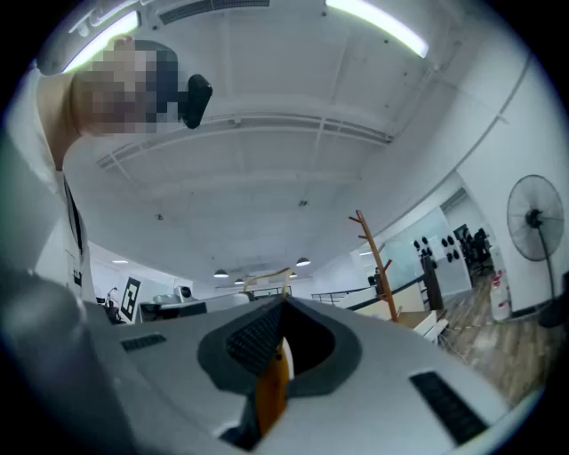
pixel 395,141 distance to camera: 1.87 m.
depth of pixel 331,142: 2.19 m.
which farther pixel 285,203 vs pixel 213,192: Pixel 285,203.
